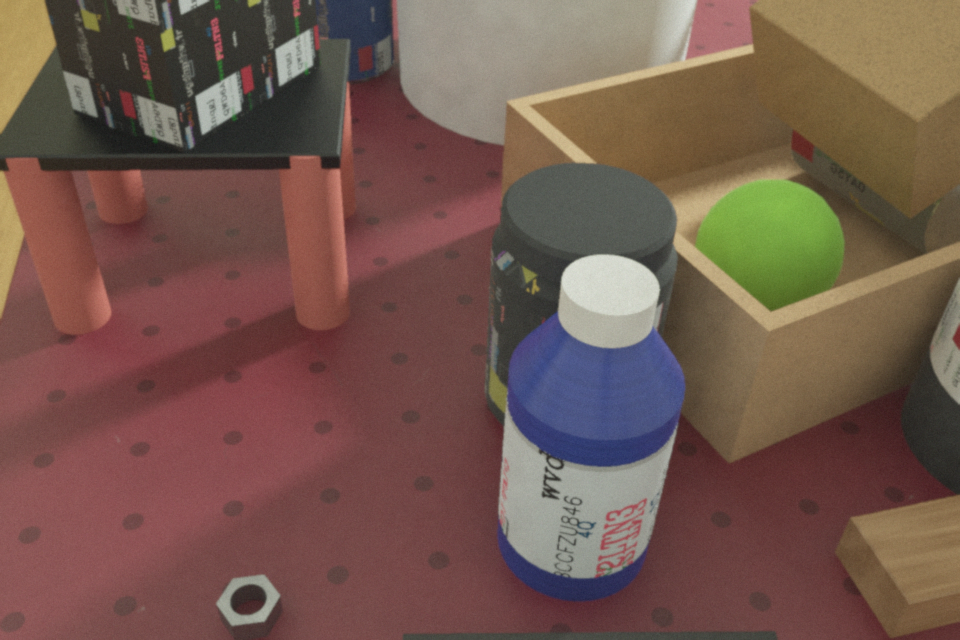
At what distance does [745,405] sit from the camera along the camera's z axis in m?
0.388

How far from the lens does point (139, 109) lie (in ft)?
1.314

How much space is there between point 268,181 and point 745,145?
291 mm

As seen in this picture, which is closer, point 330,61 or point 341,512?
point 341,512

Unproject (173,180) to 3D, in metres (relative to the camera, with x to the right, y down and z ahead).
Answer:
(-0.180, -0.082, 0.564)

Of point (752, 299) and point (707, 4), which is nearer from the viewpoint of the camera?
point (752, 299)

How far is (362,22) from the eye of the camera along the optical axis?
0.634m

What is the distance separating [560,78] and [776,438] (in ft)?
0.859

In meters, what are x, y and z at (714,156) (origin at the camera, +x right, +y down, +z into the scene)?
(0.143, -0.100, 0.586)

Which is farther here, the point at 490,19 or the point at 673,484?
the point at 490,19

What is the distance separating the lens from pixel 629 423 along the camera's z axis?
300 millimetres

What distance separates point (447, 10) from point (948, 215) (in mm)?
299

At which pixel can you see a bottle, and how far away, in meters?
[588,434], 0.299 meters

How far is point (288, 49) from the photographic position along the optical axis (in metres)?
0.442

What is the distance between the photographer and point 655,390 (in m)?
0.303

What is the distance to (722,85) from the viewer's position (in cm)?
55.2

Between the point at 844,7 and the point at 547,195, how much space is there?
19.8cm

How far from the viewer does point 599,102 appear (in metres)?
0.514
